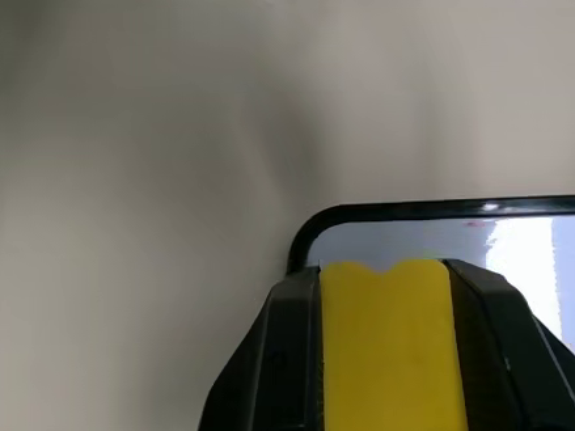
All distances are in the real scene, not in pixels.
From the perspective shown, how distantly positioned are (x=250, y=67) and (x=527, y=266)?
0.088 metres

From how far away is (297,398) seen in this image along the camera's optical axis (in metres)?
0.062

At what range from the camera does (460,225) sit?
11.3cm

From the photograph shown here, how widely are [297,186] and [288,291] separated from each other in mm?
55

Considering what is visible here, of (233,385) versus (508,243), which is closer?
(233,385)

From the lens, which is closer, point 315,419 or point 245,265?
point 315,419

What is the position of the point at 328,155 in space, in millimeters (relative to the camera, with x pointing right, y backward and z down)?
(11, -140, -16)

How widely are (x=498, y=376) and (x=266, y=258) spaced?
0.071m

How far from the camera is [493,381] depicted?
65mm

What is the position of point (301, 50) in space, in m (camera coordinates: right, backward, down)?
(0.004, -0.147, -0.046)

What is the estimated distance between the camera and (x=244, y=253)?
125 millimetres

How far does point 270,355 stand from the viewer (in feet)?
0.232

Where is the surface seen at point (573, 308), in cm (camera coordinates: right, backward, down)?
(6.0, -10.3, 2.0)

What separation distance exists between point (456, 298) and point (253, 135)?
75 mm

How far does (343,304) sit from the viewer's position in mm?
86

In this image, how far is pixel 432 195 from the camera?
132 millimetres

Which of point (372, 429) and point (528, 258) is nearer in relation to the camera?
point (372, 429)

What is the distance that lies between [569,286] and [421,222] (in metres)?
0.034

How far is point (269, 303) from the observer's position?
85mm

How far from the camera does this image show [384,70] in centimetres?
14.2

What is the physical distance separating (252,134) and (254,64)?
0.068 ft
